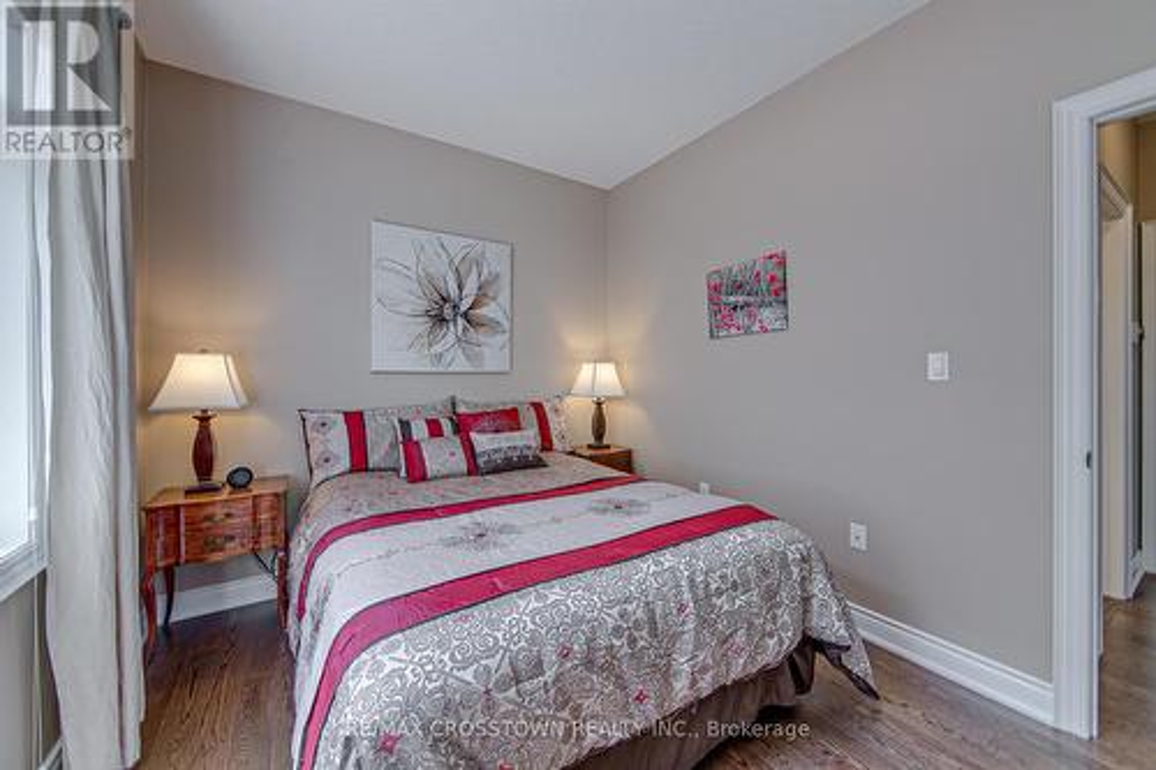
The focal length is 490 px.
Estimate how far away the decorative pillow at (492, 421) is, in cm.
278.9
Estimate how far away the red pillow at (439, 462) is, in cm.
246.3
